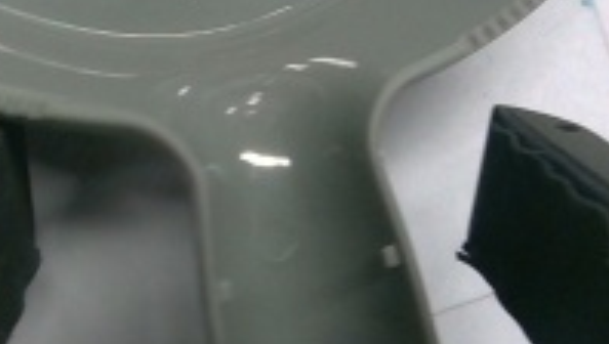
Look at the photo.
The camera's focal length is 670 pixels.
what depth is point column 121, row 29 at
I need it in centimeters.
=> 11.5
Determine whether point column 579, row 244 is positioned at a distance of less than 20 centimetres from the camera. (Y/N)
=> Y
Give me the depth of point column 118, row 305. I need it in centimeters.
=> 10.8
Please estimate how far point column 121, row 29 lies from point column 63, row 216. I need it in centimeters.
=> 3.4
